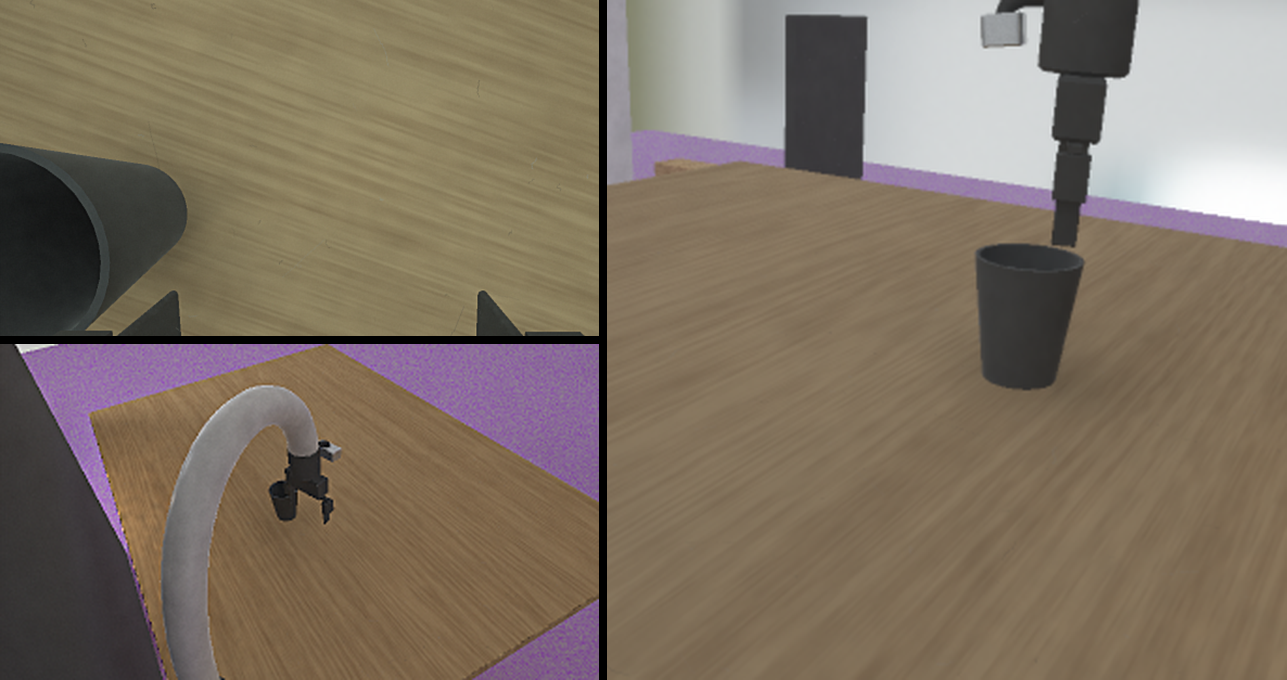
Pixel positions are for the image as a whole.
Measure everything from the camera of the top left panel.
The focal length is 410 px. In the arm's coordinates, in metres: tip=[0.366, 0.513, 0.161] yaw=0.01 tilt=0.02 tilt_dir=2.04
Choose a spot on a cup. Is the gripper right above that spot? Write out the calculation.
Cup: at (66, 239)
Spot straight below the gripper: (339, 251)
Gap right in the image ~ -0.130 m
Gap up in the image ~ 0.012 m
Image right, in the arm's axes = (cos(yaw), sin(yaw)) = (cos(0.01), sin(0.01)) = (1.000, 0.010)
Image up, in the arm's axes = (-sin(yaw), cos(yaw)) = (-0.010, 1.000)
Move = gap right * image right + gap up * image up = -0.130 * (1.000, 0.010) + 0.012 * (-0.010, 1.000) = (-0.130, 0.011) m
Goal = tip + move = (0.366, 0.513) + (-0.130, 0.011) = (0.236, 0.524) m
Length of the move = sqrt((-0.130)**2 + 0.011**2) = 0.130 m
Lined up (within 0.02 m)? 0.130 >= 0.02, so no
